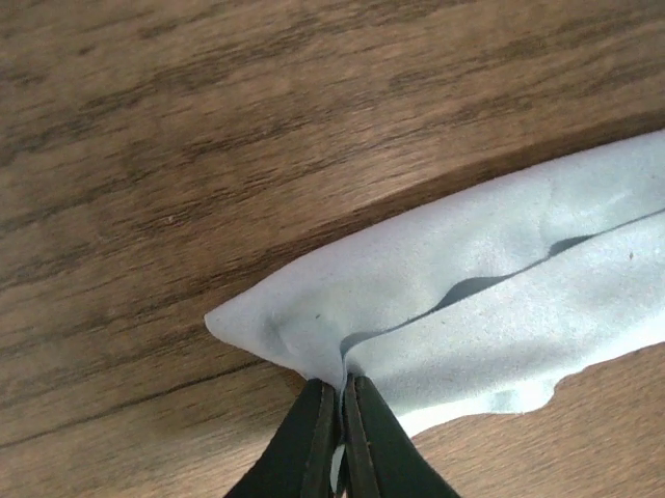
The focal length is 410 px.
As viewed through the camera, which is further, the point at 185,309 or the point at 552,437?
the point at 552,437

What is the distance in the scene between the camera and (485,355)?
0.094 m

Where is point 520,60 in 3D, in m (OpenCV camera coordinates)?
(0.037, -0.038, 0.081)

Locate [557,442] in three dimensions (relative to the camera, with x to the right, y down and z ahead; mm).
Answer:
(63, 54, 115)

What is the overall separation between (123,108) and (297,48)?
3.3 centimetres

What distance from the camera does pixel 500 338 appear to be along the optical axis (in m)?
0.094

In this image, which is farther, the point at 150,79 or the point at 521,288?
the point at 521,288

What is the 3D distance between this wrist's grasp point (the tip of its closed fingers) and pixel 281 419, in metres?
0.015

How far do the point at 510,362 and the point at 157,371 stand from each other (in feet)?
0.262

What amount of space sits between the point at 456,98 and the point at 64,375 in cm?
9.8

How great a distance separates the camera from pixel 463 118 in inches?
3.23

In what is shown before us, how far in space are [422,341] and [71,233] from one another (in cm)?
7.5

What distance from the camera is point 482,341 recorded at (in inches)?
3.69

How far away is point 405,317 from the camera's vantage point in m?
0.091

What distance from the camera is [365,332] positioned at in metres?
0.090

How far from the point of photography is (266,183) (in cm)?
7.9

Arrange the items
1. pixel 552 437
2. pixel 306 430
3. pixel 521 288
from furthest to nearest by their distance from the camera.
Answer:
pixel 552 437 → pixel 521 288 → pixel 306 430

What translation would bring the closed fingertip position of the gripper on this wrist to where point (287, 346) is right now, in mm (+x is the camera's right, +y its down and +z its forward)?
(-11, -15, -8)

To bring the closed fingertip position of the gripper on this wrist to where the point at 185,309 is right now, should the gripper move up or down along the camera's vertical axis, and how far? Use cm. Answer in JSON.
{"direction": "up", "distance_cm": 2.3}

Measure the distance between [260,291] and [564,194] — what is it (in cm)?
6.8

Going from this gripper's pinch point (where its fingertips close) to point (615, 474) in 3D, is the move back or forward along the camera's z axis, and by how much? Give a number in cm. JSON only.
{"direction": "forward", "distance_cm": 2.8}

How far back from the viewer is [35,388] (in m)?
0.084

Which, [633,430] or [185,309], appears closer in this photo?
[185,309]

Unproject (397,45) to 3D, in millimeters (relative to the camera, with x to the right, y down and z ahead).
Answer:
(11, -39, 76)

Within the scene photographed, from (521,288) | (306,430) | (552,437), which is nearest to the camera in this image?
(306,430)

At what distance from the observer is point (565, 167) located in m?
0.086

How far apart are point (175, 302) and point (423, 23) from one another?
7.3 centimetres
